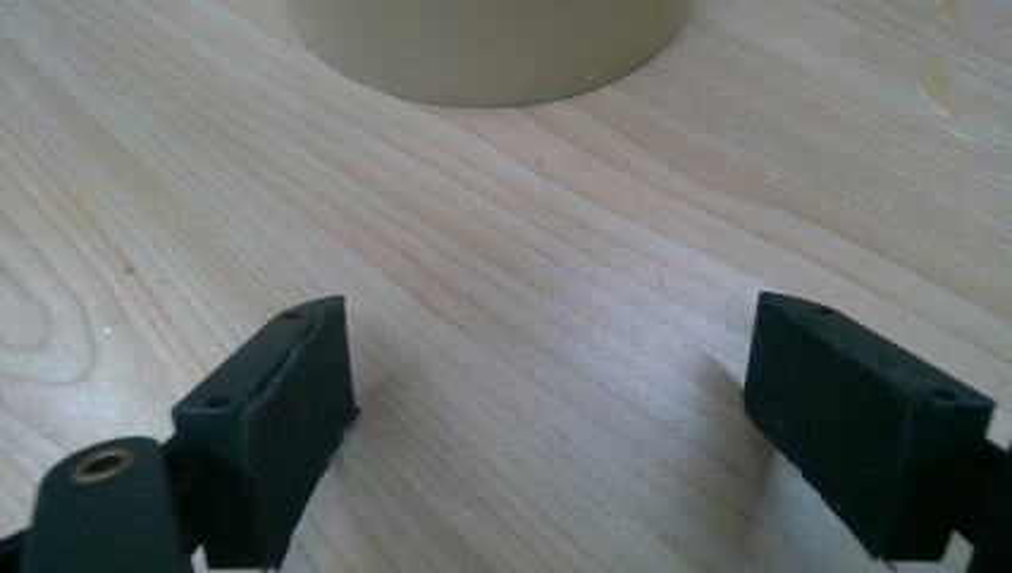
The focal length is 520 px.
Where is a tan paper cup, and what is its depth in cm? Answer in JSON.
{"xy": [452, 53], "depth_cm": 12.9}
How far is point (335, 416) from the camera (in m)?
0.090
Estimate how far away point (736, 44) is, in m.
0.155
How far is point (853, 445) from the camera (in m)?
0.066
